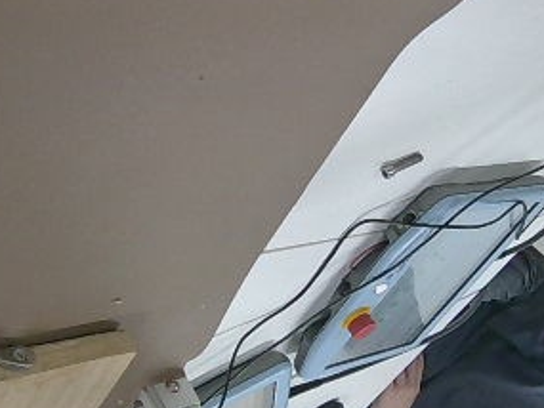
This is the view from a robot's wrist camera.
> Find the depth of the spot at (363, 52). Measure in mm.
407 millimeters
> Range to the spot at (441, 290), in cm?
102.8 centimeters
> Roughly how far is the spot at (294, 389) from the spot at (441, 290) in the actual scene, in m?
0.220 meters
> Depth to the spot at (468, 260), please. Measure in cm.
99.3 centimeters
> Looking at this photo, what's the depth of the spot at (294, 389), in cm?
108.2 centimeters
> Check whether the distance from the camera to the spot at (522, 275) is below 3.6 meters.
Yes
